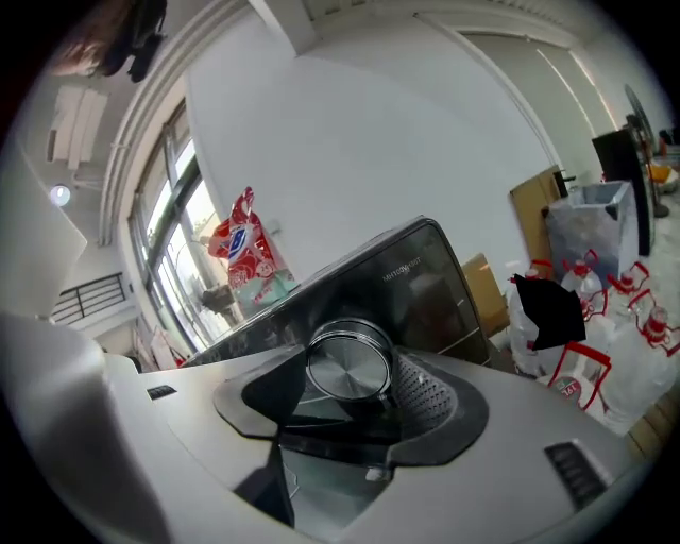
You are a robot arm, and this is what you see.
The silver dial located at (x=347, y=366) appears at a camera distance of 10.8 centimetres.
Behind point (x=267, y=336), at a greater camera distance, sits point (x=347, y=236), by 73.7 centimetres.
The depth at point (x=282, y=143) is 80.1 centimetres.
Comparing point (x=291, y=214) with point (x=309, y=307), the nearer to the camera is point (x=309, y=307).
Measured from the camera, point (x=305, y=240) is 91.6 centimetres away.
Point (x=426, y=252) sits 10.4 centimetres from the camera.
